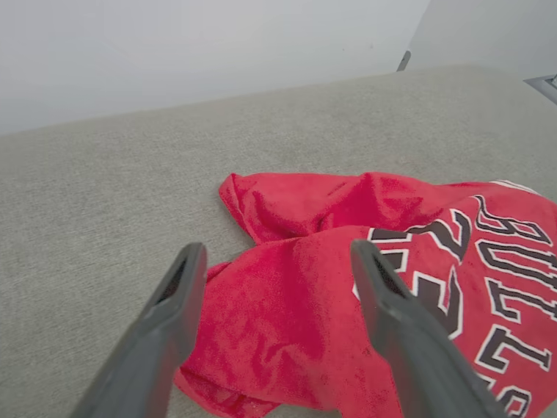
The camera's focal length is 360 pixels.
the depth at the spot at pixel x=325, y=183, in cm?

30.3 centimeters from the camera.

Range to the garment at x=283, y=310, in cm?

The garment at x=283, y=310 sits about 23.5 centimeters away.

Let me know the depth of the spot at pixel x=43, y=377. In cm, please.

Approximately 21.8 centimeters.

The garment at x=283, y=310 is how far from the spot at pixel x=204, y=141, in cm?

About 20.4 centimeters apart.

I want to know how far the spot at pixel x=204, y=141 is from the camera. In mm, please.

It's 368 millimeters away.

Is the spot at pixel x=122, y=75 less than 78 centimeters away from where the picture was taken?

yes

